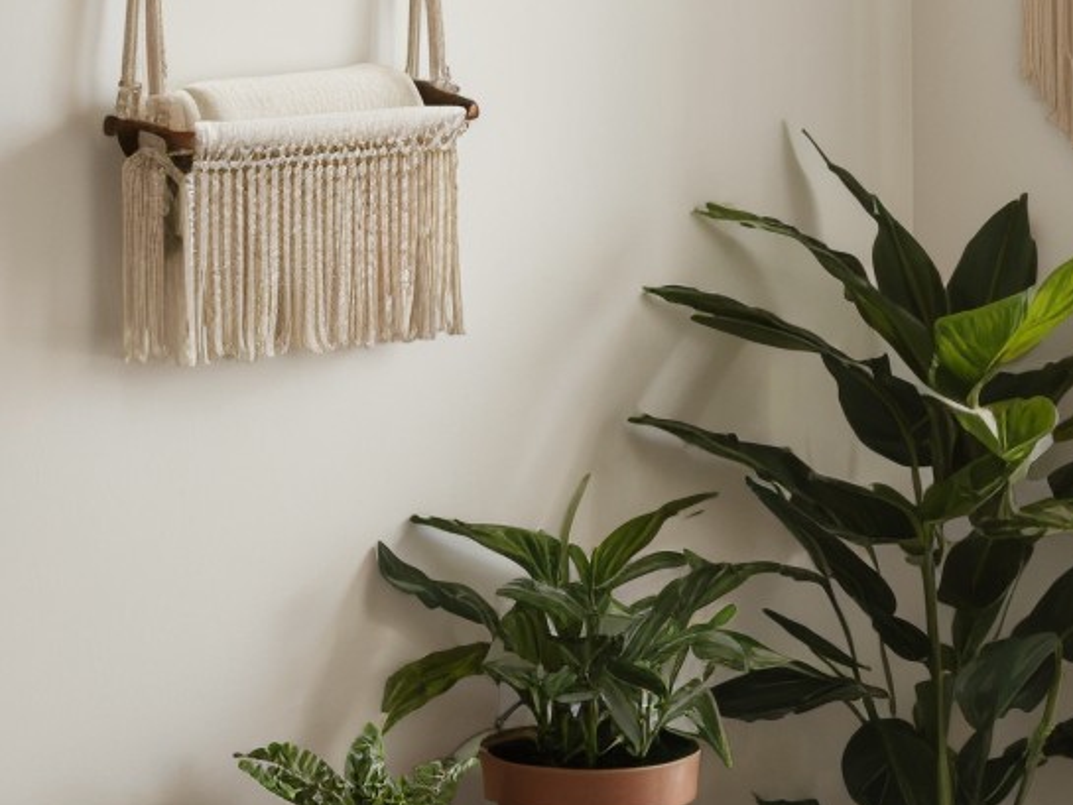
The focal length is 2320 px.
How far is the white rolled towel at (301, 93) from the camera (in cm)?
198.9
